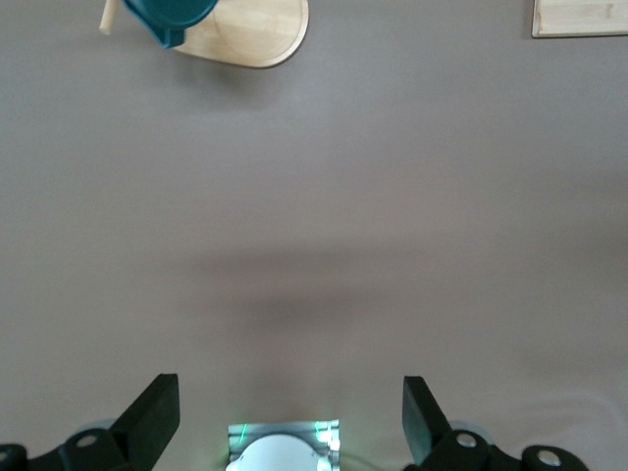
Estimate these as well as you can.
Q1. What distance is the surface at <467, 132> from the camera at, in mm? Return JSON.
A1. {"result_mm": 562}

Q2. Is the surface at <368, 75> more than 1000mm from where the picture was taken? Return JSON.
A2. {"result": false}

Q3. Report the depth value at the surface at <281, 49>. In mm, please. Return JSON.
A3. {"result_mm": 519}

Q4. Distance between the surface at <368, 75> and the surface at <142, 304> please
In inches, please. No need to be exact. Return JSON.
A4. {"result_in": 19}

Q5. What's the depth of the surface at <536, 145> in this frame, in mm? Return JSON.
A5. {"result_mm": 571}

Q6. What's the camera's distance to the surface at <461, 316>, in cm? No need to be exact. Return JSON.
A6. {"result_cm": 63}

